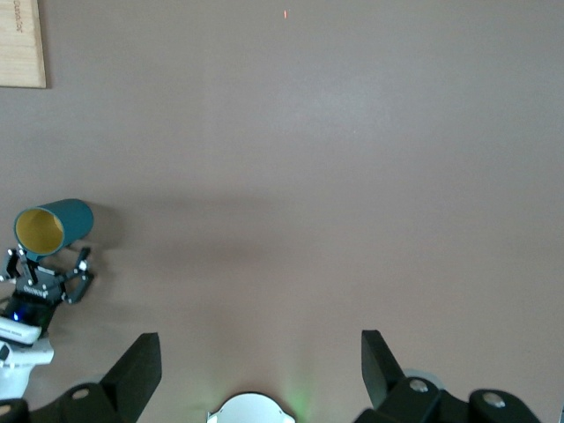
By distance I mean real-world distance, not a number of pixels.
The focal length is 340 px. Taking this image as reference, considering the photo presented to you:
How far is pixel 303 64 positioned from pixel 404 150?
0.236 m

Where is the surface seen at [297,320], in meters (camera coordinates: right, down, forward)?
(0.027, 0.217, 0.687)

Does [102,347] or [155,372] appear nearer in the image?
[155,372]

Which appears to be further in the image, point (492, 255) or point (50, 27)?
point (492, 255)

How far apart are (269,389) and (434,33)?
2.480 ft

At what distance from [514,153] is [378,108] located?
0.266 meters

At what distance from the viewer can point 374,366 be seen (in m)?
0.125

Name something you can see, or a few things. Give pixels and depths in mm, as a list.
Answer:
- cup [51,226]: 596 mm

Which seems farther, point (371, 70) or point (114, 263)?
point (114, 263)

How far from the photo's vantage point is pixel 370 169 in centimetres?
62.6

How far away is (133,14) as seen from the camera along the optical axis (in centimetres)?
57.5

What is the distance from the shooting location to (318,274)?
668mm

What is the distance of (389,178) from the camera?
24.78 inches

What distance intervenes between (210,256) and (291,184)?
210mm

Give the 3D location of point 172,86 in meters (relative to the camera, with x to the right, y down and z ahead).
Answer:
(-0.197, -0.222, 0.598)

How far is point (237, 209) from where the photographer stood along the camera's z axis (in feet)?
2.105

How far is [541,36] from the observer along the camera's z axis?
579mm

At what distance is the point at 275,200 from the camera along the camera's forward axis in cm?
63.8
